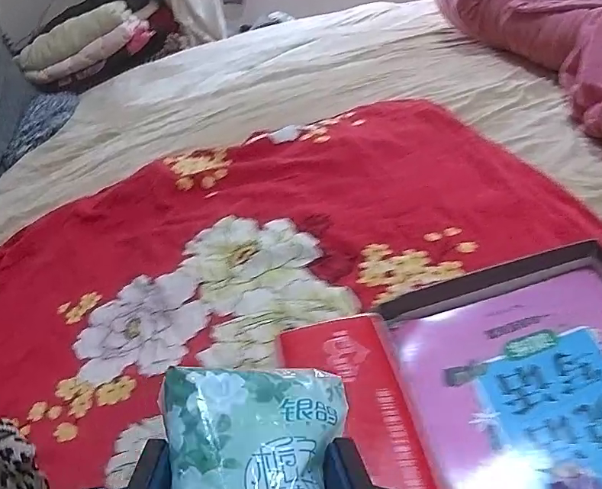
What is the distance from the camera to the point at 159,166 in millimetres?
676

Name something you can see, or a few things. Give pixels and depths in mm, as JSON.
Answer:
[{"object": "blanket", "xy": [105, 223], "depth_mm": 642}, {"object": "open red gift box", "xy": [548, 400], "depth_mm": 290}]

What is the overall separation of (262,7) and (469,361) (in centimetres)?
276.3

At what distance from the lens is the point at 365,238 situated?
0.490 meters

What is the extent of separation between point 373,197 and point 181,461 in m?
0.475

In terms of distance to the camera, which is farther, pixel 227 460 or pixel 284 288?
pixel 284 288

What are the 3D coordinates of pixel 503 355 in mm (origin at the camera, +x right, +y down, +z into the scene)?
(158, 79, 330)

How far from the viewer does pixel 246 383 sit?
11.7 cm

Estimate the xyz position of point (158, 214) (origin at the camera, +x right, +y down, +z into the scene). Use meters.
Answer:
(-0.193, -0.044, 0.620)

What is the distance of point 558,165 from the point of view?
1.790ft

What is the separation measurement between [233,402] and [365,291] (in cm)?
32.9

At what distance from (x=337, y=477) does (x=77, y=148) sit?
1135mm

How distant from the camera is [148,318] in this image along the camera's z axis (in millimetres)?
469

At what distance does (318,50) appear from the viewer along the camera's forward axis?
3.967 ft

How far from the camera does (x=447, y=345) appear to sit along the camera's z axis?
349mm

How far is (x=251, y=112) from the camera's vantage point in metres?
0.899

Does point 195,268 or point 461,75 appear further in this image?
point 461,75

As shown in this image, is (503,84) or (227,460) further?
(503,84)
